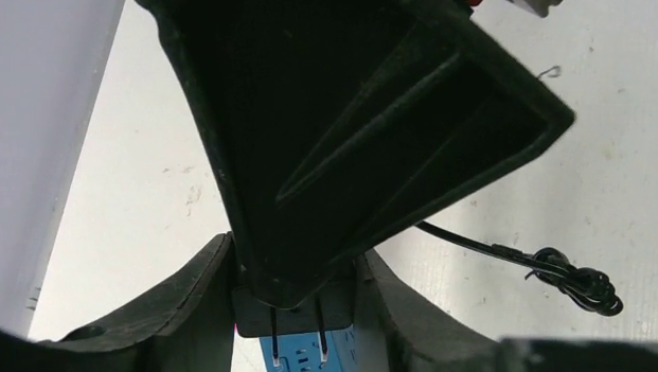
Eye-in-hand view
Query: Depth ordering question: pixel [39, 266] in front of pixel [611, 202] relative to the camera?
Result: no
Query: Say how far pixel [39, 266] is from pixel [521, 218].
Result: 587mm
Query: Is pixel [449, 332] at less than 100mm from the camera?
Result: yes
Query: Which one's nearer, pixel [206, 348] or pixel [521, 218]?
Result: pixel [206, 348]
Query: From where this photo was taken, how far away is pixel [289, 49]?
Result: 74mm
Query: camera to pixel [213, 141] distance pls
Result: 79mm
